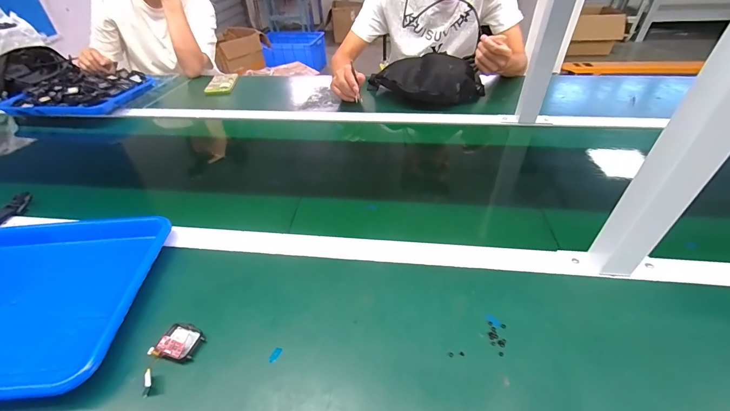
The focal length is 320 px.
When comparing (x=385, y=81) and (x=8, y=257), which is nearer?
(x=8, y=257)

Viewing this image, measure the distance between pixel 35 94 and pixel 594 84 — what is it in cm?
146.4

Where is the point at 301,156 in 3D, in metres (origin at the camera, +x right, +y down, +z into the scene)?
(-0.282, -0.217, 1.434)

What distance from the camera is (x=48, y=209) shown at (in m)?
0.586

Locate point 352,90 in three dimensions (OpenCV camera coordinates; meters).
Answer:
(-0.030, -0.281, 0.787)

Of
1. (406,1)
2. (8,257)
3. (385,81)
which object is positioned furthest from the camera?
(406,1)

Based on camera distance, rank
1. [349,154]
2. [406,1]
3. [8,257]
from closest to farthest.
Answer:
[8,257]
[406,1]
[349,154]

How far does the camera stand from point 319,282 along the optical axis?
432 mm

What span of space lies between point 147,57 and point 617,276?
1413 millimetres

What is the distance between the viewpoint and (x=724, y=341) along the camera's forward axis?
366mm

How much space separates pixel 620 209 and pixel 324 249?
0.382m

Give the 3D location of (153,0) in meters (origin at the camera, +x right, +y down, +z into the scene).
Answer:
(-0.670, -0.650, 1.022)

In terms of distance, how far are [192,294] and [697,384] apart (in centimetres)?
56.8

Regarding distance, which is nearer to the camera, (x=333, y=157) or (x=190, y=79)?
(x=190, y=79)

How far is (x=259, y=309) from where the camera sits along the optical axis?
40.9cm

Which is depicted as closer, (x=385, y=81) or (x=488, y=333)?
(x=488, y=333)

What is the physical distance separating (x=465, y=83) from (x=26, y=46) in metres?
1.341

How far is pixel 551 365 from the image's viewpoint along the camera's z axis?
346mm

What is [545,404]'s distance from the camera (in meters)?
0.319

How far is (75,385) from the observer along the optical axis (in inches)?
12.76

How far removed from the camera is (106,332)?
1.171 ft

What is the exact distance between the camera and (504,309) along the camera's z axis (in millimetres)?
393

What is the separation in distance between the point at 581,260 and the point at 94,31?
1467 millimetres
